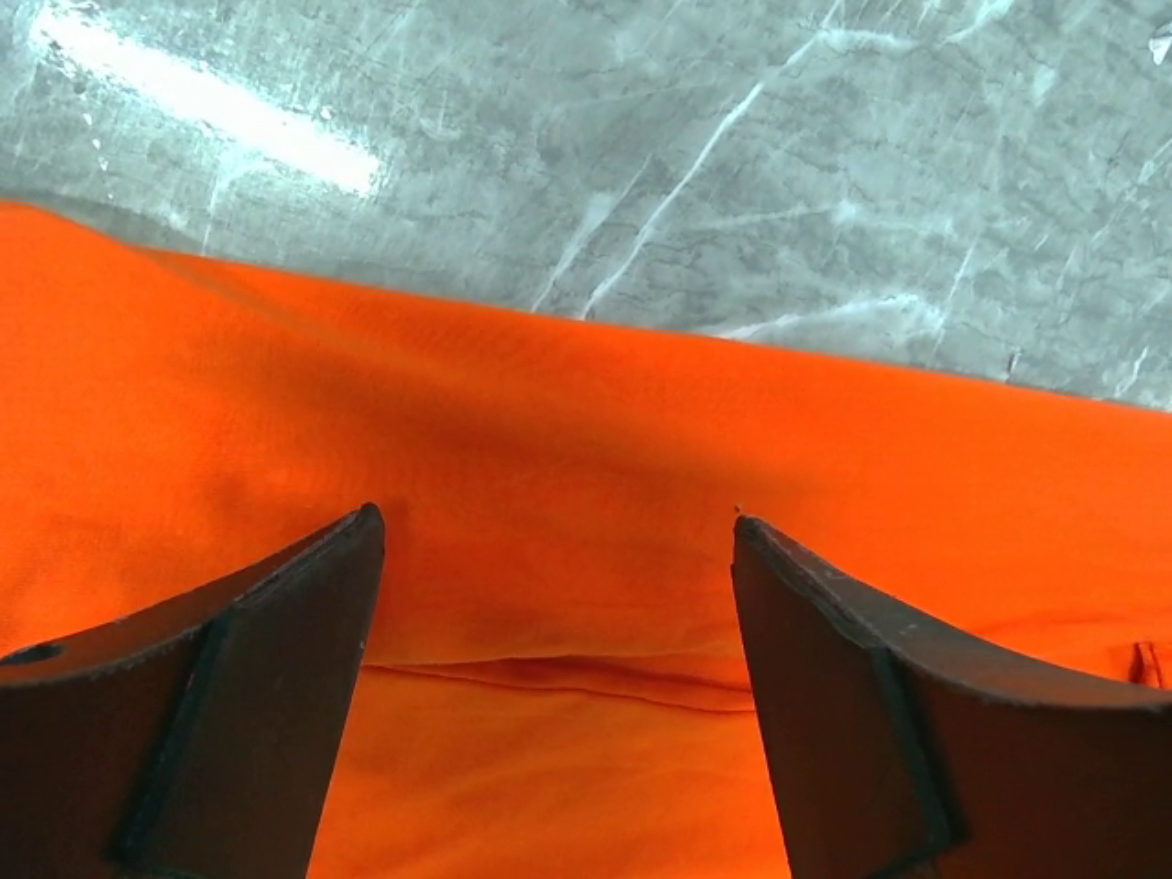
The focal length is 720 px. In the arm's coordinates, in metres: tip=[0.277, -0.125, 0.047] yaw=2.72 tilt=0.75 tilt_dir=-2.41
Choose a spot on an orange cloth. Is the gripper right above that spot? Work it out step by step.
Orange cloth: at (552, 722)
Where the gripper would land: (520, 495)
Gap right in the picture ≈ 0.011 m
Gap up in the picture ≈ -0.068 m
Picture right, in the arm's axes = (cos(yaw), sin(yaw)) = (cos(2.72), sin(2.72)) = (-0.912, 0.409)
Picture up, in the arm's axes = (-sin(yaw), cos(yaw)) = (-0.409, -0.912)
Move = gap right × picture right + gap up × picture up = 0.011 × (-0.912, 0.409) + (-0.068) × (-0.409, -0.912) = (0.018, 0.067) m
Goal = tip + move = (0.277, -0.125) + (0.018, 0.067) = (0.295, -0.058) m
Distance to move = √(0.018² + 0.067²) = 0.069 m
Lined up (within 0.02 m)? 0.069 ≥ 0.02, so no
